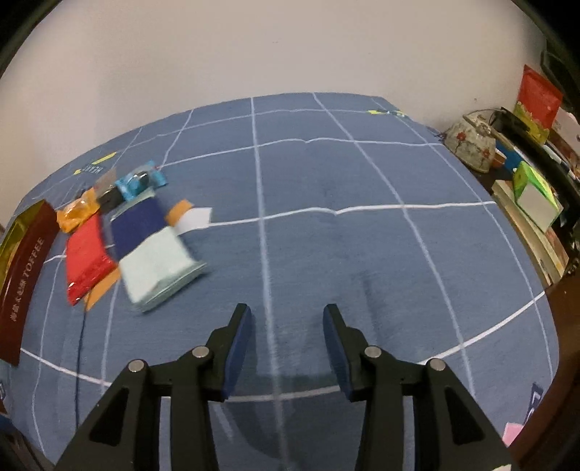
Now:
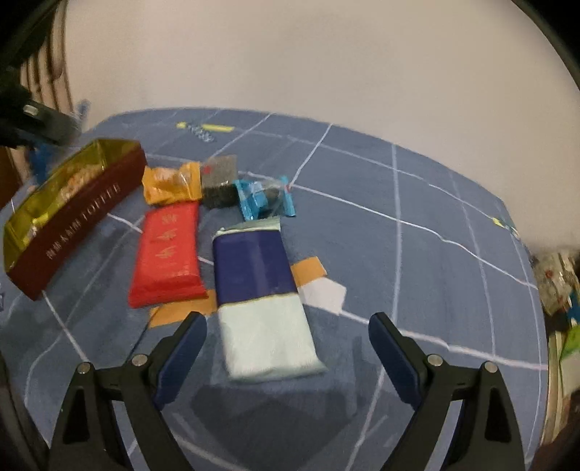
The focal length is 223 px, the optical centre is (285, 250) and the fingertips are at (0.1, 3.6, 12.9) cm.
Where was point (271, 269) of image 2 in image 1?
[148, 223]
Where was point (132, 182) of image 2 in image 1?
[52, 231]
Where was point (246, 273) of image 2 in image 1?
[131, 233]
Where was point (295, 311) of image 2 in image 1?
[166, 236]
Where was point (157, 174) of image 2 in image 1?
[65, 211]
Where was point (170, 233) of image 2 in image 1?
[83, 241]
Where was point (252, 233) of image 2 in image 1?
[132, 207]
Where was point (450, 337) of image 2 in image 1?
[334, 203]
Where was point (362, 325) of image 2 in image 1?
[230, 226]
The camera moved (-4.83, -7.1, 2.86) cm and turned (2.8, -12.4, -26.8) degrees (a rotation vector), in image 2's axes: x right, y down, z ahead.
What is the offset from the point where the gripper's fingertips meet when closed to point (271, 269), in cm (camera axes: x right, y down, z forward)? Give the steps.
Same point in image 1: (148, 223)
Lens distortion: too large to triangulate
Depth ≈ 15.4 cm
Right of the camera = (x - centre x) * depth / focal length = (271 - 285) * 15.4 / 223 = -1.0 cm
Down from the camera = (y - centre y) * depth / focal length = (269 - 250) * 15.4 / 223 = 1.3 cm
From the fingertips = (right, down, depth) - fingertips = (-1.0, 1.3, 15.4) - (0.1, 3.6, 12.9) = (-1.1, -2.3, 2.5) cm
Would the fingertips close on that exact spot? no
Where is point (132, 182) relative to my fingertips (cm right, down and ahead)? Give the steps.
Same point in image 1: (52, 231)
Lens distortion: too large to triangulate
Depth ≈ 22.1 cm
Right of the camera ≈ -19.3 cm
Down from the camera ≈ -8.6 cm
From the fingertips = (right, down, depth) - fingertips = (-19.3, -8.6, 22.1) - (0.1, 3.6, 12.9) = (-19.4, -12.2, 9.2) cm
Would the fingertips close on that exact spot? no
